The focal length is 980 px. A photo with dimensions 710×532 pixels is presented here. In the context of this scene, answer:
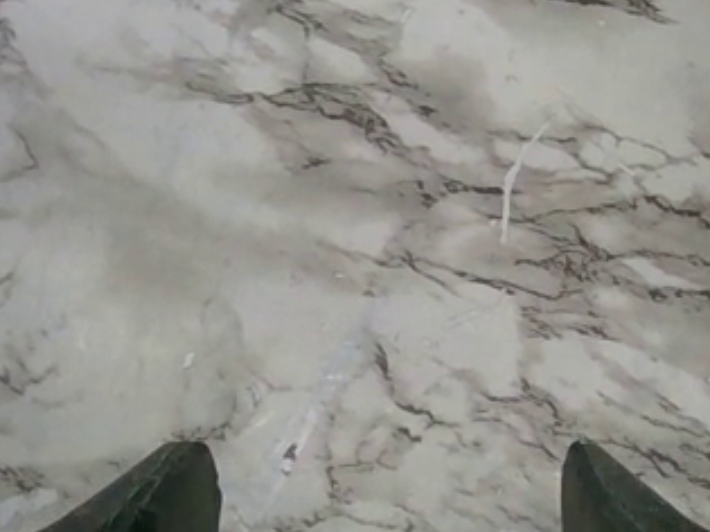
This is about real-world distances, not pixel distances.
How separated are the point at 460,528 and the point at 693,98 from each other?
0.14 metres

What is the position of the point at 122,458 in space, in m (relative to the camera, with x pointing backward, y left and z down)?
(-0.260, 0.061, 0.051)

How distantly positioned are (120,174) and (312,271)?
0.07 m

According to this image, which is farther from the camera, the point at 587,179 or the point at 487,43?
the point at 487,43

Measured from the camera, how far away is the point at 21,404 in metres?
0.27

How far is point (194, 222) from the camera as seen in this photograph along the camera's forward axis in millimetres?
285

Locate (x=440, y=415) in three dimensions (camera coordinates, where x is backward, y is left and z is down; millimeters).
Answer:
(-255, -23, 40)

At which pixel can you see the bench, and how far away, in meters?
(544,179), 0.278 meters

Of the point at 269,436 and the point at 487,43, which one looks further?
the point at 487,43

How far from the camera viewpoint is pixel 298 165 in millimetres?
289

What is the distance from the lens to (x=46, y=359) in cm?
27.4

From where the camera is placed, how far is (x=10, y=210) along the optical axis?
293 millimetres

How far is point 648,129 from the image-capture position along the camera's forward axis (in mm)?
281

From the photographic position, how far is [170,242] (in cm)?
28.4

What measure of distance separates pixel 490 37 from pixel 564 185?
0.178 ft

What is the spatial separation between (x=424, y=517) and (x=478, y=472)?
18mm

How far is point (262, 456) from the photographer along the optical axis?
0.839 ft
